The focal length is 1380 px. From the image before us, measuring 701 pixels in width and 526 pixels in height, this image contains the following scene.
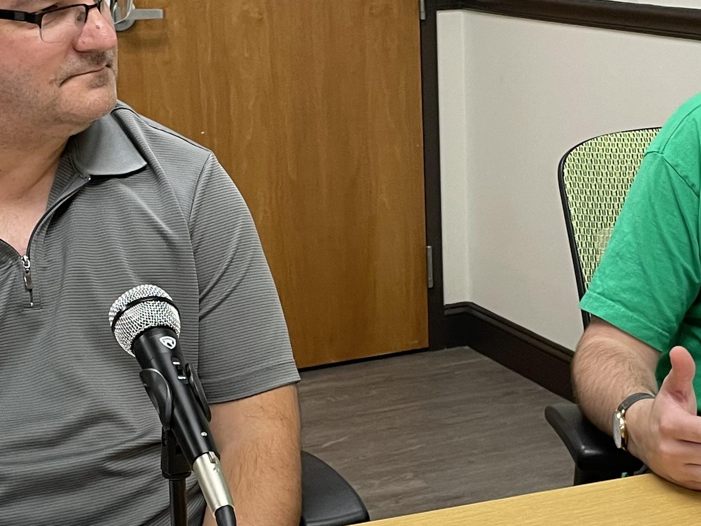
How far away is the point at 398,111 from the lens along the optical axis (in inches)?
162

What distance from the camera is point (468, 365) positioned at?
4167 millimetres

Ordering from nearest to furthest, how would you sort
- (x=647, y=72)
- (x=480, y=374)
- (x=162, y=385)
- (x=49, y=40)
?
1. (x=162, y=385)
2. (x=49, y=40)
3. (x=647, y=72)
4. (x=480, y=374)

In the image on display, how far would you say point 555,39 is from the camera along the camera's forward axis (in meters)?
3.67

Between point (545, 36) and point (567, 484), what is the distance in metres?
1.23

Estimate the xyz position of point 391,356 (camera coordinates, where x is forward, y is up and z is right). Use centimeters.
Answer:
(428, -29, 13)

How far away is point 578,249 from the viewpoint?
204cm

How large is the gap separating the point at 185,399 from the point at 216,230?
2.46 ft

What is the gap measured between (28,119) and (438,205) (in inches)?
106

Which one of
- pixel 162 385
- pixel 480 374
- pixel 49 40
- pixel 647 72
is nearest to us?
pixel 162 385

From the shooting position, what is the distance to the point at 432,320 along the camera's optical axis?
170 inches

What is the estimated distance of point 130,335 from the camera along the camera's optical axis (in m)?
1.06

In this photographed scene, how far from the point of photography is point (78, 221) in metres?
1.63

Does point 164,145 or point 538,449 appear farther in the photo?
point 538,449

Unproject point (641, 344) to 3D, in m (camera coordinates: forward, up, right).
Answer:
(1.79, -0.11, 0.38)

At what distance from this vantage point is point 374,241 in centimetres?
417

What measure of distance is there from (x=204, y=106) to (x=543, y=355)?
1.18 meters

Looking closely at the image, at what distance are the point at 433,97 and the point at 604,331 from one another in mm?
2421

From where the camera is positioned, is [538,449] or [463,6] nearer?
[538,449]

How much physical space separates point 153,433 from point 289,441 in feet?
0.54

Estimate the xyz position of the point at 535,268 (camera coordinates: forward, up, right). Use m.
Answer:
(3.93, -0.02, 0.53)

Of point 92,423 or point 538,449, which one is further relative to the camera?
point 538,449

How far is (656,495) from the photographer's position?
1.42 meters
